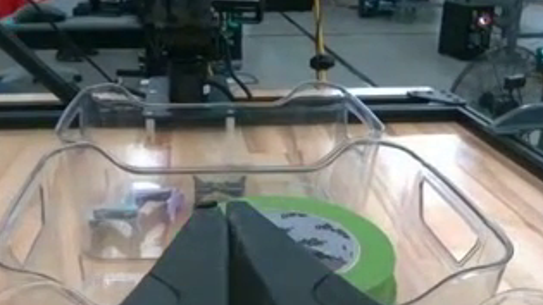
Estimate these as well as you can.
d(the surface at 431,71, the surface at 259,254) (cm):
386.8
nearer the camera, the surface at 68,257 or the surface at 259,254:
surface at 259,254
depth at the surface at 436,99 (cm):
85.1
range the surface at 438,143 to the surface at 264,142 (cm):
21.3
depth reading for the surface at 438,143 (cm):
73.2
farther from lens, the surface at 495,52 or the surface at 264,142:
surface at 495,52
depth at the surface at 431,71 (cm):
378.1
